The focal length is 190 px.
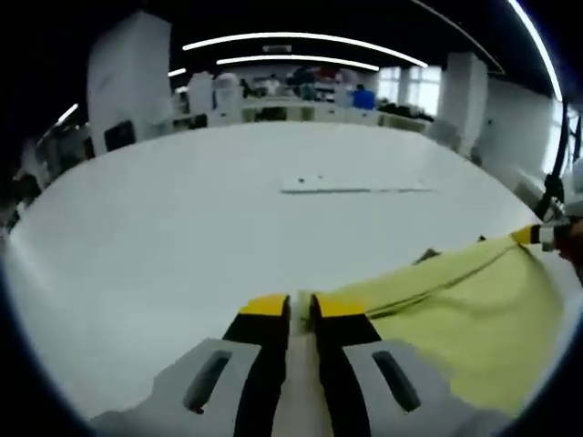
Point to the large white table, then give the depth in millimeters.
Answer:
(164,228), 184 millimeters

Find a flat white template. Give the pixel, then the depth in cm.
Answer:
(351,186), 26.9 cm

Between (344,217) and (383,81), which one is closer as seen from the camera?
(344,217)

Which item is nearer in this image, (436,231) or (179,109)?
(436,231)

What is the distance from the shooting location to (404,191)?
269 millimetres

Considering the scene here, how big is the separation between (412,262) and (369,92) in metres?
2.500

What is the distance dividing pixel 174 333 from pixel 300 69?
257.15 inches

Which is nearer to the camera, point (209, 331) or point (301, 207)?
point (209, 331)

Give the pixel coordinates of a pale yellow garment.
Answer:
(455, 314)

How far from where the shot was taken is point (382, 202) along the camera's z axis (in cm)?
23.8

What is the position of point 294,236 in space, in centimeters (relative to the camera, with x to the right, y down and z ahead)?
(-0.4, 2.1, 18.3)

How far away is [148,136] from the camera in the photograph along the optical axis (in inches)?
66.73

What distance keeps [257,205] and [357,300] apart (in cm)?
15.5

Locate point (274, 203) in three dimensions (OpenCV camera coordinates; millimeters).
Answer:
(-28, -12, 229)

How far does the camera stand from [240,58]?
437.2 cm

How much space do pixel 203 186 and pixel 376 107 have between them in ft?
8.739

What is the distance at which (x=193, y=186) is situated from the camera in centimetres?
26.7

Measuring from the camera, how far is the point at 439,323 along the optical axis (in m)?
0.093

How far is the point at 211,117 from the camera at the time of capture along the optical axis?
1.712 m

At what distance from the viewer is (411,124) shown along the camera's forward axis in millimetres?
2223
